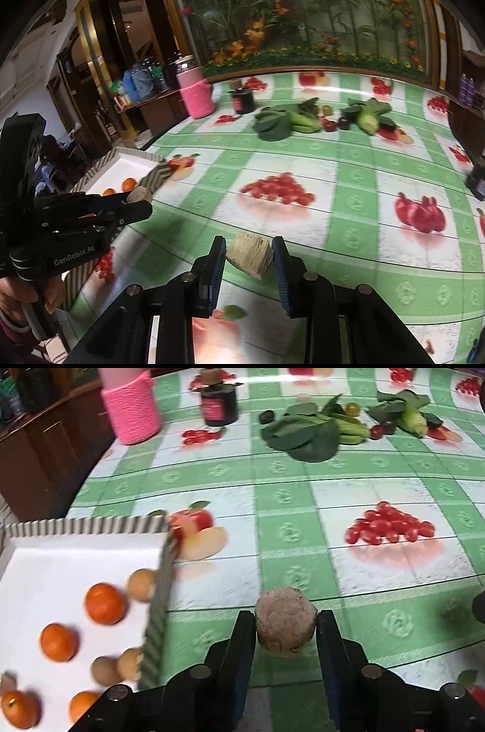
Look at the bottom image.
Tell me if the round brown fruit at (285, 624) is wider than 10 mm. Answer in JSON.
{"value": true}
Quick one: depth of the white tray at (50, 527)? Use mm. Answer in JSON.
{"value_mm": 202}
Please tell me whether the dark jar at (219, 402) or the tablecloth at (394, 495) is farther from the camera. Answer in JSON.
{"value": "dark jar"}
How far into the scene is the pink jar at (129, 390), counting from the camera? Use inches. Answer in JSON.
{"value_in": 12.0}
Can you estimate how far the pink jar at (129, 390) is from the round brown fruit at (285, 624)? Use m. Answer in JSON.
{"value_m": 0.388}
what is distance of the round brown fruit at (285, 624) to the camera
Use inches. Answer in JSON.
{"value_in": 4.4}
